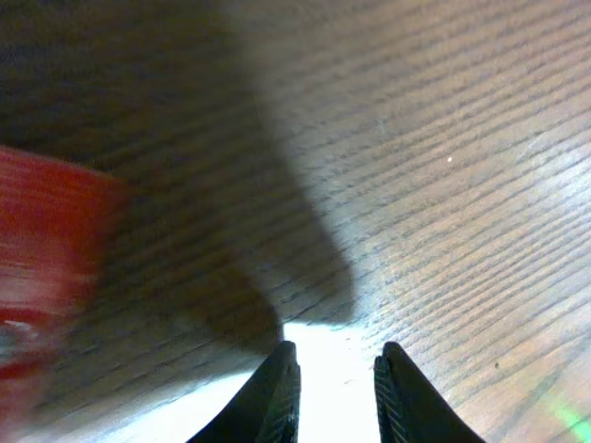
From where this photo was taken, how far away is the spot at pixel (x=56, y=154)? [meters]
0.066 meters

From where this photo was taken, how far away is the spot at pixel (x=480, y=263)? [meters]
0.112 meters

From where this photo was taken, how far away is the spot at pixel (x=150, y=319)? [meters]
0.082 meters

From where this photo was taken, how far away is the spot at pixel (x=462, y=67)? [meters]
0.086 meters

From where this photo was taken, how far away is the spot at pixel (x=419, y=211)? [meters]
0.097 meters

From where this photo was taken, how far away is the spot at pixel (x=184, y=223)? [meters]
0.078 meters

